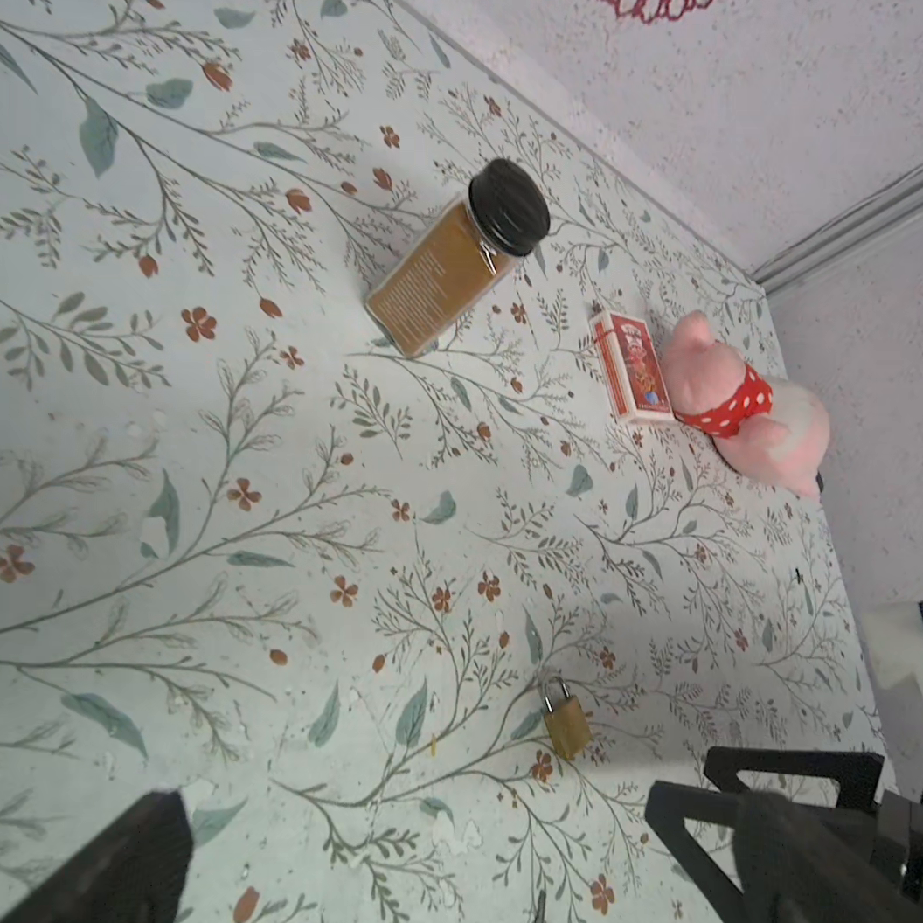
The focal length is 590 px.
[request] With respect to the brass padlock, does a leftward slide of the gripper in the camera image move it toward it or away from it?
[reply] Away from it
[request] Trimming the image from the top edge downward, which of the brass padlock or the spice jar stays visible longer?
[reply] The brass padlock
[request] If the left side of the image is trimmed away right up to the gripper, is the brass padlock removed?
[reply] No
